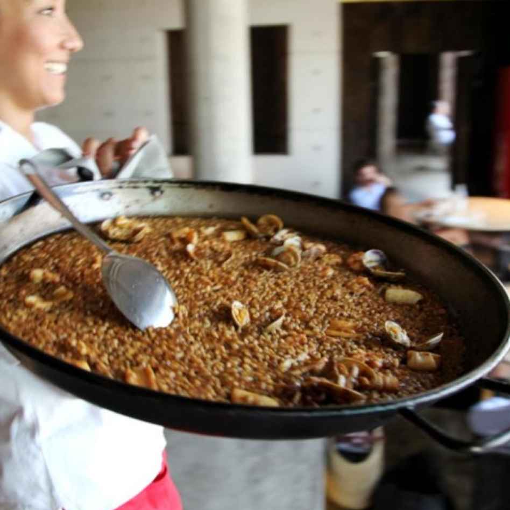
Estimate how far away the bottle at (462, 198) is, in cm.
445.3
